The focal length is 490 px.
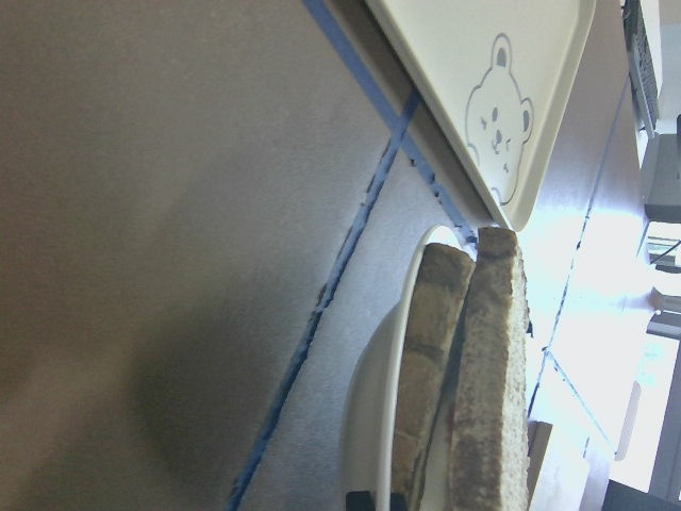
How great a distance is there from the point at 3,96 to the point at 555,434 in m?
0.624

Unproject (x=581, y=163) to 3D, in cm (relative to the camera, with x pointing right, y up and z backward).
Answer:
(26.3, 10.4, -54.0)

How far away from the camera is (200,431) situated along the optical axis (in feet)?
0.615

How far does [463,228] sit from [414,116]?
0.324ft

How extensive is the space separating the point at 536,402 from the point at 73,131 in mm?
539

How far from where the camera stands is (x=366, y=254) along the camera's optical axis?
0.254 m

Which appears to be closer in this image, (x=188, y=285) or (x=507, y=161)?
(x=188, y=285)

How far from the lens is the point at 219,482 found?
0.199 m

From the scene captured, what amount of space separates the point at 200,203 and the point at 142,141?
29mm

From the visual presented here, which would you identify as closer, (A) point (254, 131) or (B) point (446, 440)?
(B) point (446, 440)

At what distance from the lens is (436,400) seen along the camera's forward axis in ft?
0.474

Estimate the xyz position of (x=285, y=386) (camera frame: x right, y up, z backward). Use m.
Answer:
(-0.025, -0.057, -0.220)

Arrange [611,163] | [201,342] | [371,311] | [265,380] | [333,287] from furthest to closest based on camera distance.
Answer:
[611,163], [371,311], [333,287], [265,380], [201,342]

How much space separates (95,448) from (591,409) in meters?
0.828

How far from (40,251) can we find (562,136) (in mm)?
462

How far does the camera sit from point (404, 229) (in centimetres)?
28.0

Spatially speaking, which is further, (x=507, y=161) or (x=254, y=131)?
(x=507, y=161)

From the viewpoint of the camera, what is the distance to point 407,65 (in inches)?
9.55

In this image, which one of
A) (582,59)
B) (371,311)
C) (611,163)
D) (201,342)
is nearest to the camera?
(201,342)

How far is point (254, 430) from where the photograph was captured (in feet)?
0.686

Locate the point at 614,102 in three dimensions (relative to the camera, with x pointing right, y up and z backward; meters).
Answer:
(0.339, 0.193, -0.612)

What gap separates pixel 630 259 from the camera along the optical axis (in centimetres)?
86.9

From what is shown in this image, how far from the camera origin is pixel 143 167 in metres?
0.155
